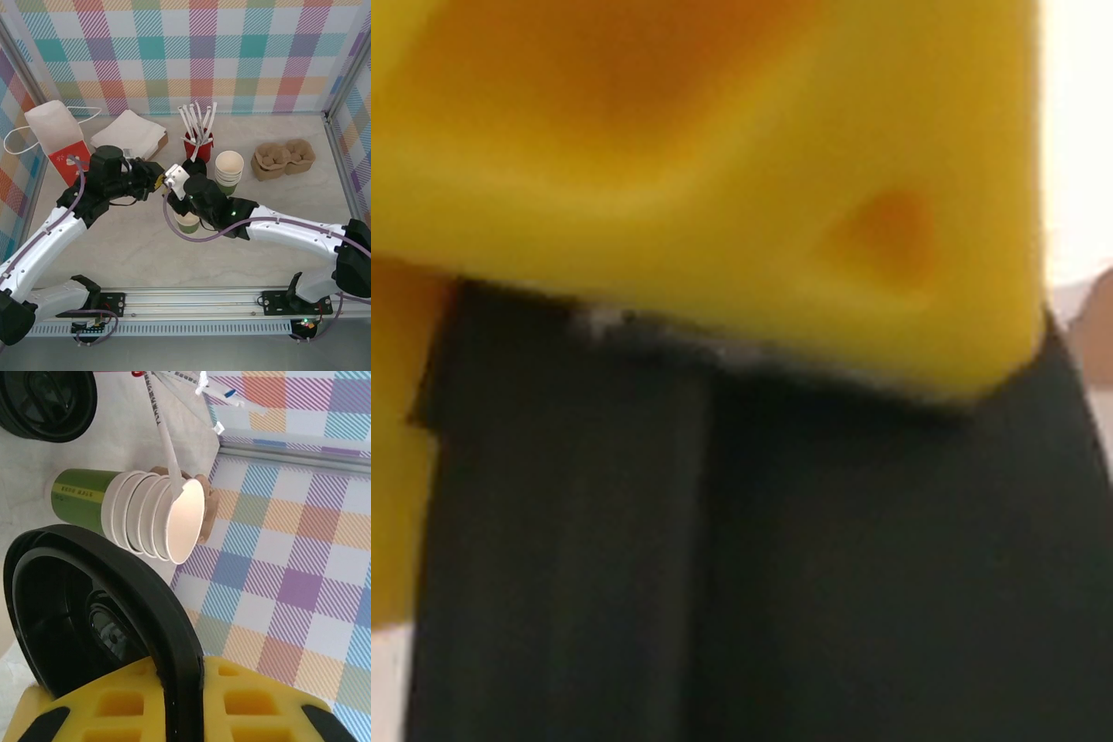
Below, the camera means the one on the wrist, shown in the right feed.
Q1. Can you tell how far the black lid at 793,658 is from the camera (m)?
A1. around 0.063 m

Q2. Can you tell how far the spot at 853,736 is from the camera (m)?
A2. around 0.063 m

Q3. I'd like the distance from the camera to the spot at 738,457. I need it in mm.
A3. around 62 mm

